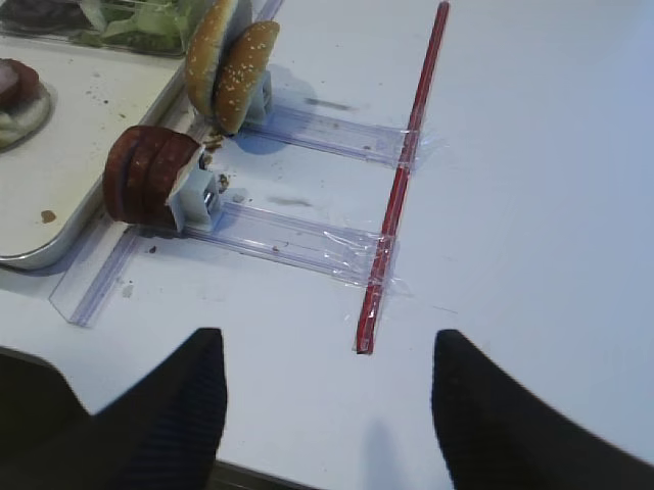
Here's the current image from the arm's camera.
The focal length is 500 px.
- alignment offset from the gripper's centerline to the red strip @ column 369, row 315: right 3 centimetres, then down 9 centimetres
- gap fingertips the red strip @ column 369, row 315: 19 centimetres
